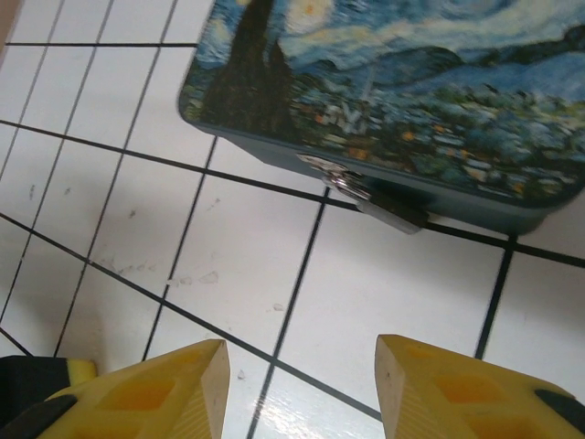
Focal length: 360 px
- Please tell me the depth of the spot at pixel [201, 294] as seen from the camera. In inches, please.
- 9.7 inches
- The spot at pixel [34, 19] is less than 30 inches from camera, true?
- yes
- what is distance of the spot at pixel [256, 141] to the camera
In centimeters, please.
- 15.8 centimeters
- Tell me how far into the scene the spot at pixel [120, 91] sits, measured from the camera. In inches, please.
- 13.1 inches
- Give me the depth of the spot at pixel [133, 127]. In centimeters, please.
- 31.3 centimeters
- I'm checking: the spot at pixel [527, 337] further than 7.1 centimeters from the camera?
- yes
